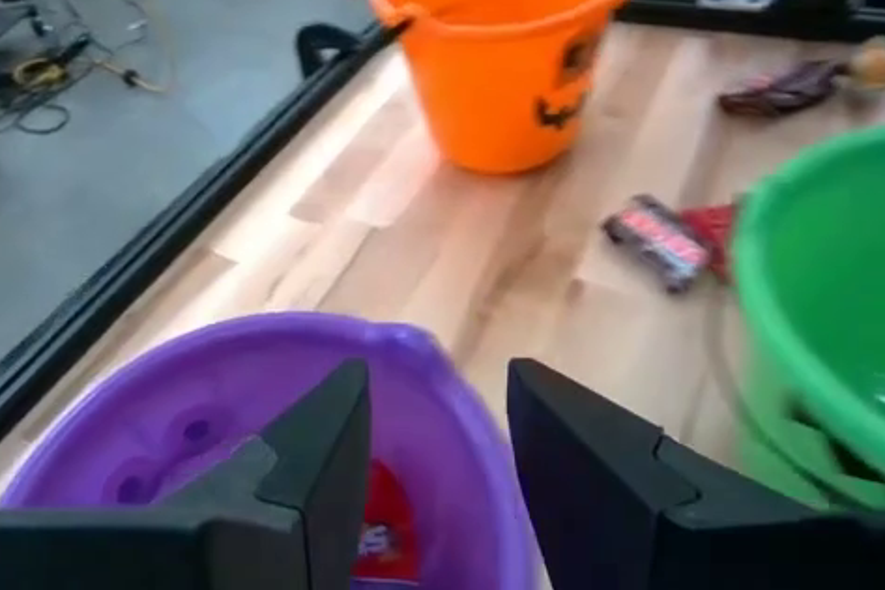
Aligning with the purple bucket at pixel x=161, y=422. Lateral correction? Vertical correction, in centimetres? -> Left by 9.6 cm, then down by 7.6 cm
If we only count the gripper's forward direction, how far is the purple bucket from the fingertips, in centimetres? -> 10.1 cm
